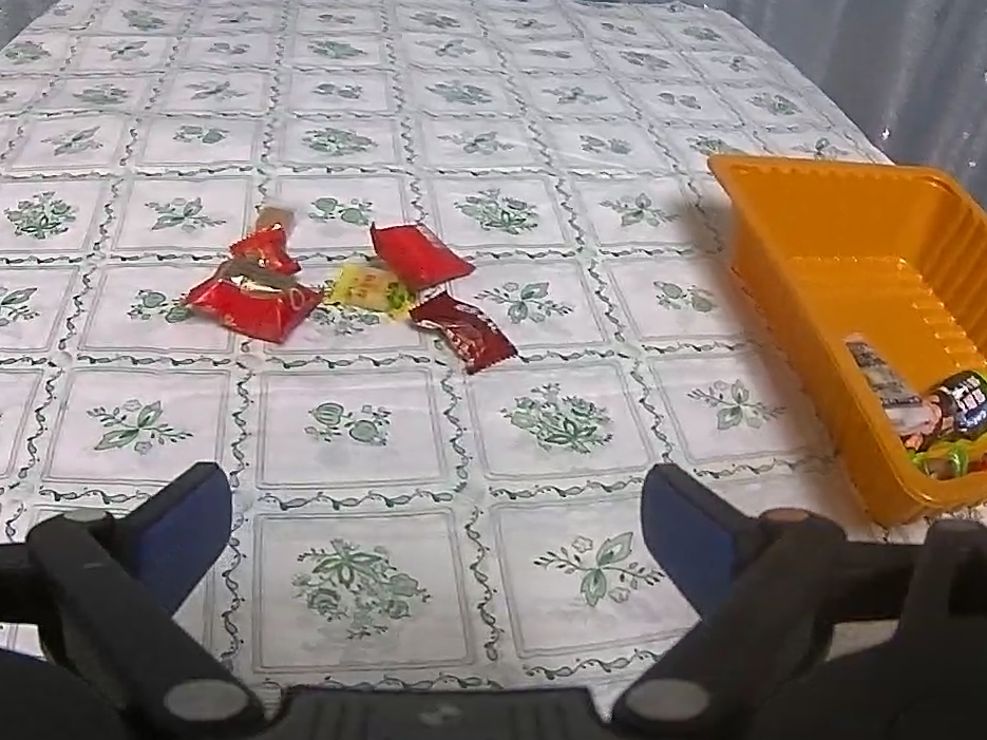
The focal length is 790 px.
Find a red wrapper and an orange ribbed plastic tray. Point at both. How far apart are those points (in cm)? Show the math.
Red wrapper: pixel (419, 261), depth ≈ 43.7 cm
Orange ribbed plastic tray: pixel (877, 251), depth ≈ 51.6 cm
Offset across the image ≈ 33.4 cm
Depth offset = 51.6 − 43.7 = 7.9 cm
Straight-line distance = √(offset across the image² + depth offset²) = √(33.4² + 7.9²) = 34.3 cm
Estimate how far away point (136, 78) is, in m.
0.64
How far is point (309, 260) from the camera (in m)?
0.47
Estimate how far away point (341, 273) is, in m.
0.46
